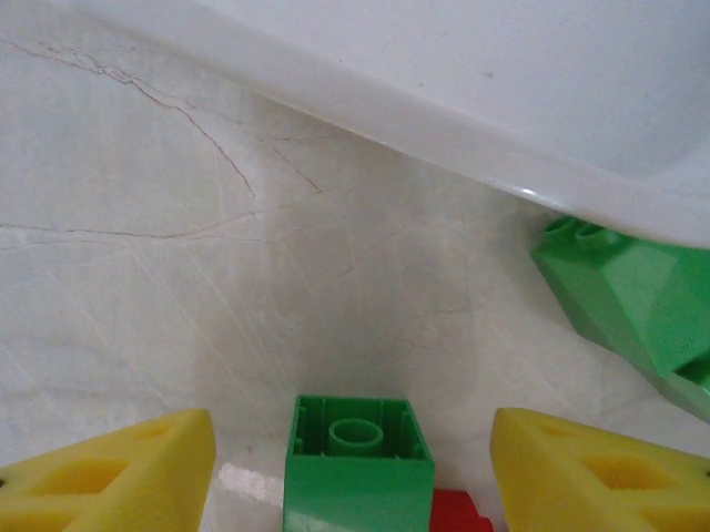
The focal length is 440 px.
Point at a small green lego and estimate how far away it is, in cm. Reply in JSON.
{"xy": [358, 459], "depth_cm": 9.2}
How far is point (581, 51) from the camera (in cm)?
11.0
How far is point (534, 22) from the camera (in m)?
0.109
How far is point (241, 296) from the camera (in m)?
0.116
